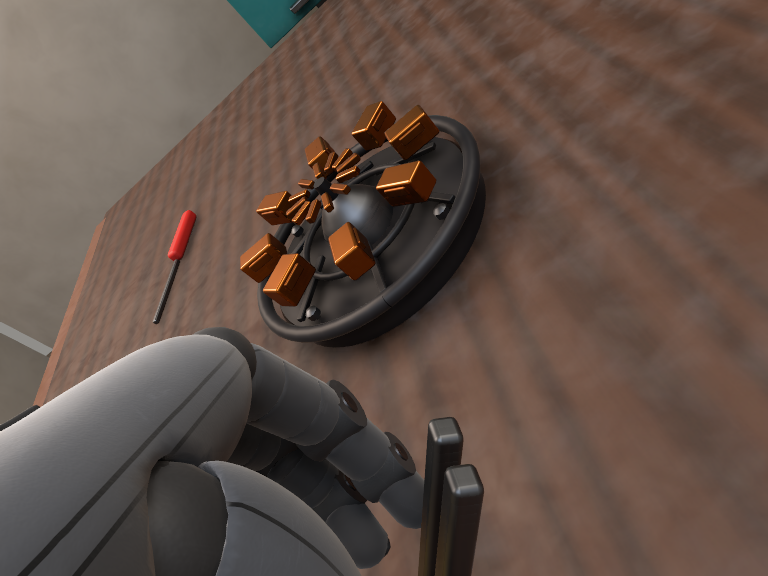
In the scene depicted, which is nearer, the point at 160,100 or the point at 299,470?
the point at 299,470

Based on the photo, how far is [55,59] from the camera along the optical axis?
2.038 m

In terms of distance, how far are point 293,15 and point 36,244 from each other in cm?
168.1

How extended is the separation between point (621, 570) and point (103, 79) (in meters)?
2.332

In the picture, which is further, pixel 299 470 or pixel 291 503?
pixel 299 470

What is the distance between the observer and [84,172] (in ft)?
7.520

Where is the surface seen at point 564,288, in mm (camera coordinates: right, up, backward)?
(136, 0, -431)

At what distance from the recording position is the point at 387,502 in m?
0.176

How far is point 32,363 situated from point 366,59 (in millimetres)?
2545

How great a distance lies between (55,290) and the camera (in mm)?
2570

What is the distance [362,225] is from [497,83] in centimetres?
25.0

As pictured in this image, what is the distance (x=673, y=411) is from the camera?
33.1 centimetres

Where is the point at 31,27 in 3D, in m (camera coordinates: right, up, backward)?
(-1.207, 0.892, -1.966)

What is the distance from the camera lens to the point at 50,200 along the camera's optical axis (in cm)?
232.9

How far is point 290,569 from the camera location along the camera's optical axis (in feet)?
0.271

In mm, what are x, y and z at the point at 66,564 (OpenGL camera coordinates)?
(-33, -29, -60)

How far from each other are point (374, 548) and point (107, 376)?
0.367 feet

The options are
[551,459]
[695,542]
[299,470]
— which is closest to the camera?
[299,470]

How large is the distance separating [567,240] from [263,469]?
34.7cm

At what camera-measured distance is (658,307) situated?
374 mm

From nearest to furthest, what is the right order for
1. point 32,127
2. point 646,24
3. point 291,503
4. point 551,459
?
1. point 291,503
2. point 551,459
3. point 646,24
4. point 32,127

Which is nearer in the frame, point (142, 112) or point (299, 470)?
point (299, 470)

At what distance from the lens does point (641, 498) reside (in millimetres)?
315
